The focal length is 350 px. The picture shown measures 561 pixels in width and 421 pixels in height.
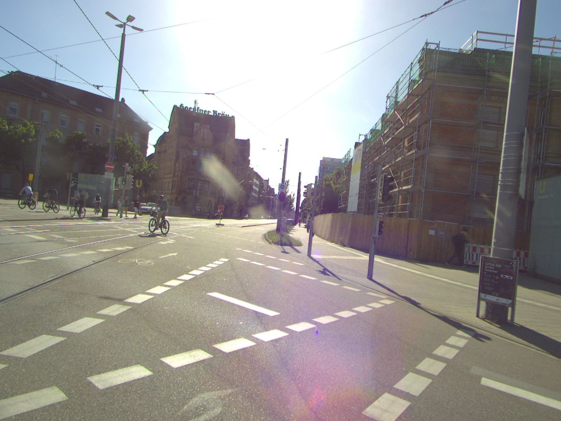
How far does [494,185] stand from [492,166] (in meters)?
1.16

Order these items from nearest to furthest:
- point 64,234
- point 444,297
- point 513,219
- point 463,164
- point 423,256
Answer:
point 513,219, point 444,297, point 64,234, point 423,256, point 463,164

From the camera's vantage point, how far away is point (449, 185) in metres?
20.9

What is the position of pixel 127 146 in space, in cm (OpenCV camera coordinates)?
(-2501, -996, 5841)

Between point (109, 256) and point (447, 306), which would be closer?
point (447, 306)

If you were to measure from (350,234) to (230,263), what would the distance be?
490 inches

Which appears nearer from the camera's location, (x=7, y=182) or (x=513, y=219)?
(x=513, y=219)

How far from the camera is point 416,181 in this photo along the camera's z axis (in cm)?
2238

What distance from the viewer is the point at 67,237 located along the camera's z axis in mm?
11954

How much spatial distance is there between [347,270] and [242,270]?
418cm

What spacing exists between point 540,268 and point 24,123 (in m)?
61.6

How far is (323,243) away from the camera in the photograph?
2305cm

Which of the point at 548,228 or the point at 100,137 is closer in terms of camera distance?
the point at 548,228

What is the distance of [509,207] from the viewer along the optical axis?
6750 millimetres

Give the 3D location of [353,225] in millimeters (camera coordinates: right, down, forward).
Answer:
(4566, 868, 21197)

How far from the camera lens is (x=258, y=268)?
399 inches

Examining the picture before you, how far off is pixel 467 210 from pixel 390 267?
9260mm

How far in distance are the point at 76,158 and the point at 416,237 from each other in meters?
62.7

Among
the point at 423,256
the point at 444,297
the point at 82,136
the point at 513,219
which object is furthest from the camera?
the point at 82,136

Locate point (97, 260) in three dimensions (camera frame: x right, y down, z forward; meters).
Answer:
(-4.22, 1.11, 8.25)

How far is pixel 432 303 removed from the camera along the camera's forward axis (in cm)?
786

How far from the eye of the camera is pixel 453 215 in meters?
20.8

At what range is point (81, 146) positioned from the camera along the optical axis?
57.3 meters
